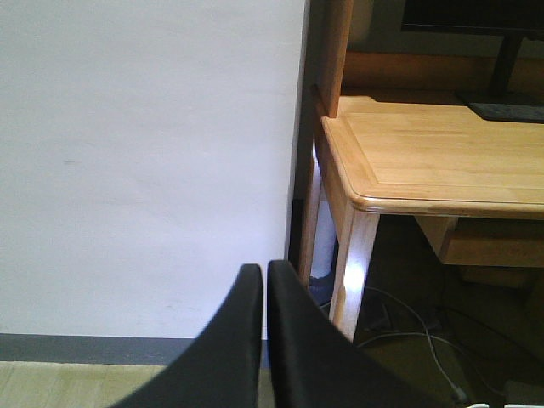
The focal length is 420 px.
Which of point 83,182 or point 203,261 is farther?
point 203,261

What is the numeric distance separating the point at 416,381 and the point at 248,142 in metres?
0.834

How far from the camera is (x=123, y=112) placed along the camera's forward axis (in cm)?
79.5

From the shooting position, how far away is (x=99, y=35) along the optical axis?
680 millimetres

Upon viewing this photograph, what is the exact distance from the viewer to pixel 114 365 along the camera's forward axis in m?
1.085

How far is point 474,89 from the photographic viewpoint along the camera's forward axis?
995 mm

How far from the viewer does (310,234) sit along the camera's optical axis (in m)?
1.100

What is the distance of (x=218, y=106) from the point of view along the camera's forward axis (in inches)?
31.20

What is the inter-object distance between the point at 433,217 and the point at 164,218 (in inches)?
21.47

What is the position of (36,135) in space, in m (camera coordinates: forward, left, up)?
(0.814, 0.431, 0.100)

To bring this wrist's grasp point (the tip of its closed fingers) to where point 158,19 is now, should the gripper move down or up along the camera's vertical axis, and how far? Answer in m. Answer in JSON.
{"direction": "up", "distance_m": 0.296}

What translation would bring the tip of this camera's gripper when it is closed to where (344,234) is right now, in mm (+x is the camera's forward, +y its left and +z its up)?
(503, -121, -39)

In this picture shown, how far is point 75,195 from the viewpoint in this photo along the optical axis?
2.884ft

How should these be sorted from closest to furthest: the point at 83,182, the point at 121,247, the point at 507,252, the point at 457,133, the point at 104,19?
1. the point at 507,252
2. the point at 104,19
3. the point at 457,133
4. the point at 83,182
5. the point at 121,247

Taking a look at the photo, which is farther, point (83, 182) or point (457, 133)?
point (83, 182)

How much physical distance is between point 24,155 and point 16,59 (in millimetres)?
217

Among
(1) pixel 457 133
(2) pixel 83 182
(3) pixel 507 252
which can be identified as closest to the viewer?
(3) pixel 507 252

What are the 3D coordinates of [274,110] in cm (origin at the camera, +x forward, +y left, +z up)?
(79.5, -2.2, 14.7)

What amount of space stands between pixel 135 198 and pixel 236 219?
21.7cm

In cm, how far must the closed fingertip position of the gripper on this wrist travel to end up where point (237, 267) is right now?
87.2

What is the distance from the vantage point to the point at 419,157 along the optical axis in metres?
0.666

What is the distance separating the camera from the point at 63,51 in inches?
27.00

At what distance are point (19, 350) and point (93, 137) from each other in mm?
636

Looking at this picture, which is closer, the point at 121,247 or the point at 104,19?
the point at 104,19

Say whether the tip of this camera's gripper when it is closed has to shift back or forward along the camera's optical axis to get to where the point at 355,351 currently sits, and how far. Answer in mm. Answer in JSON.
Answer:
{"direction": "back", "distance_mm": 45}

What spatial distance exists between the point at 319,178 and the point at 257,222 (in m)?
0.174

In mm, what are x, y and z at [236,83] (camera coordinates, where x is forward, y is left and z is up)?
(772, 47, 191)
